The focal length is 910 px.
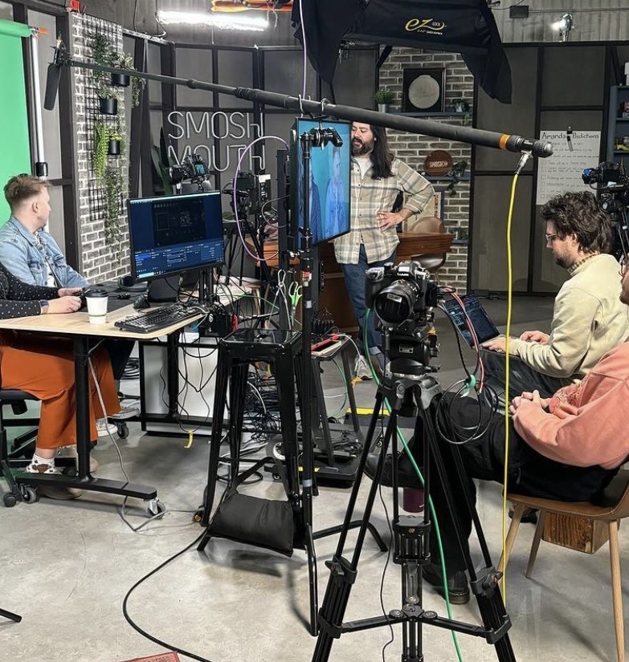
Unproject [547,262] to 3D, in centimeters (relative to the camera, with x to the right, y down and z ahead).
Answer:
(219, -64, 864)

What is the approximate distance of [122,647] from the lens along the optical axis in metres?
2.59

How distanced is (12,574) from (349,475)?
143 cm

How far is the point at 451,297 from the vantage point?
80.7 inches

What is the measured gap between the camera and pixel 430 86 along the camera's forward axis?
8.21 meters

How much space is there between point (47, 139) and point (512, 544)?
4.59 meters

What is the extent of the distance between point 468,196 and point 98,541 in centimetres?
590

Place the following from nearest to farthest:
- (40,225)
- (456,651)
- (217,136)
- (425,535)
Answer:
(425,535) → (456,651) → (40,225) → (217,136)

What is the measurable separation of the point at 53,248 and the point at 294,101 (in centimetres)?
262

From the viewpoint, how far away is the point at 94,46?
271 inches

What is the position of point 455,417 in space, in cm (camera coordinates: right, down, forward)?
(41, 26, 269)

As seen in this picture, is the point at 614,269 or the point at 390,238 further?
the point at 390,238

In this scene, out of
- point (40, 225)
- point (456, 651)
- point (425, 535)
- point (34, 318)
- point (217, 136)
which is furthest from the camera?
point (217, 136)

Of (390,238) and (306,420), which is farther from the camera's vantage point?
(390,238)

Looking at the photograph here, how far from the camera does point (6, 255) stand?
4174 mm

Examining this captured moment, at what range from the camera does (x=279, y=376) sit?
3.06m

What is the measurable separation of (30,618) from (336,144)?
173cm

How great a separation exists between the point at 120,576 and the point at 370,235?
307cm

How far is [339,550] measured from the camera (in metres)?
2.03

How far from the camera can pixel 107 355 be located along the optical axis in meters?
4.11

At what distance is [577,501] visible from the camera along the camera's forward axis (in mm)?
2543

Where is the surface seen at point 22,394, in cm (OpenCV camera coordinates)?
(-119, 26, 369)

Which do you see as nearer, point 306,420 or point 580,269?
point 306,420
